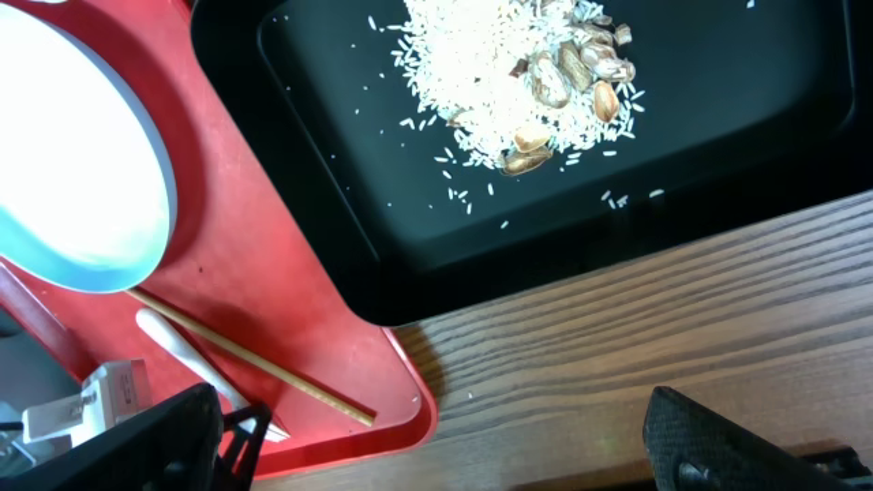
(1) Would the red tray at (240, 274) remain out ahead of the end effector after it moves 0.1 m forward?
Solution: yes
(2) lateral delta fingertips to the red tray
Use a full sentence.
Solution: Measured left/right from the fingertips, the red tray sits 0.134 m to the left.
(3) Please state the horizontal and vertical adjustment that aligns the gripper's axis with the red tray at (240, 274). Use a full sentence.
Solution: In the gripper's frame, pointing the fingers straight at the red tray at (240, 274) calls for a shift of 0.134 m to the left and 0.075 m down.
